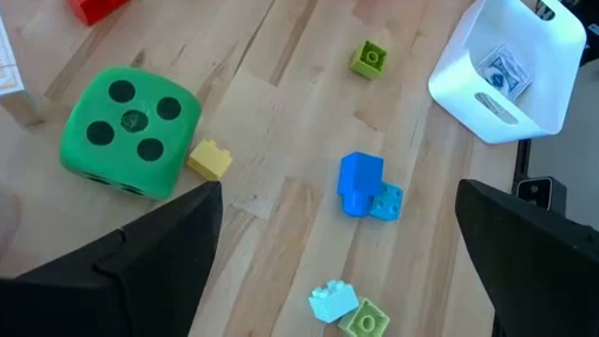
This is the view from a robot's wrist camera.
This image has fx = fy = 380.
Question: What's the along-axis gap between the gripper tips and the small yellow brick near 209,160 (millimeters)? A rough figure will do. Say it as you would aloud.
Answer: One hundred ninety-four millimetres

Question: Tell me which way, left or right, the TCP should go for the green die near 131,125.
Answer: Left

Question: By how much, and which way, is the small yellow brick near 209,160 off to the side of the gripper (millimeters)? A rough figure will do. Say it as you would aloud.
Answer: Ninety-four millimetres left

Question: With 200 millimetres more along my pointing direction, would I still be short of the green die near 131,125?
Answer: No

